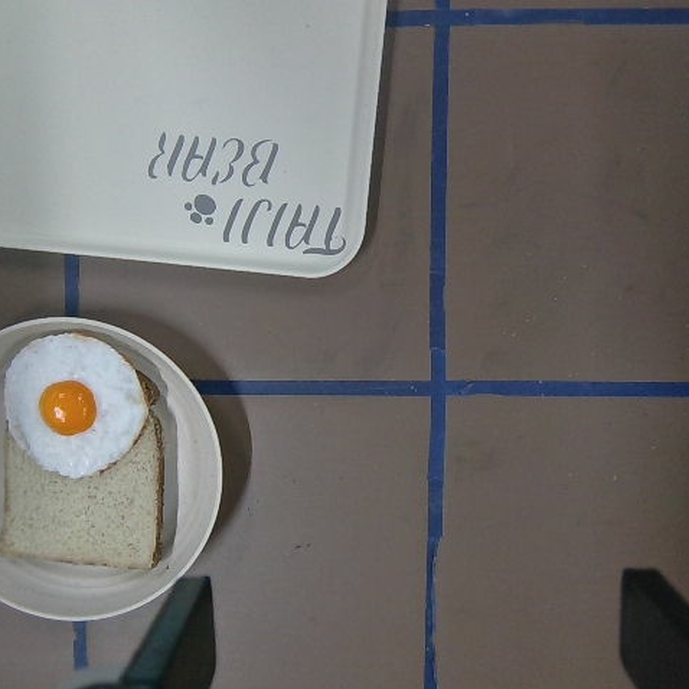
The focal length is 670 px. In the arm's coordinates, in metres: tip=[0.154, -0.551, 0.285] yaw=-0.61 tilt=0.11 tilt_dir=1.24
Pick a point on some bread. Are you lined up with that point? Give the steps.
Bread: at (103, 518)
Where the gripper would land: (396, 428)
Offset right in the image ≈ -0.195 m
Offset up in the image ≈ -0.055 m
Image right, in the arm's axes = (cos(yaw), sin(yaw)) = (cos(-0.61), sin(-0.61)) = (0.820, -0.573)
Image up, in the arm's axes = (-sin(yaw), cos(yaw)) = (0.573, 0.820)
Move = offset right · image right + offset up · image up = -0.195 · (0.820, -0.573) + (-0.055) · (0.573, 0.820) = (-0.191, 0.067) m
New position = tip + move = (0.154, -0.551) + (-0.191, 0.067) = (-0.037, -0.484) m
Distance to move = √((-0.191)² + 0.067²) = 0.202 m
Lined up (within 0.02 m)? 0.202 ≥ 0.02, so no
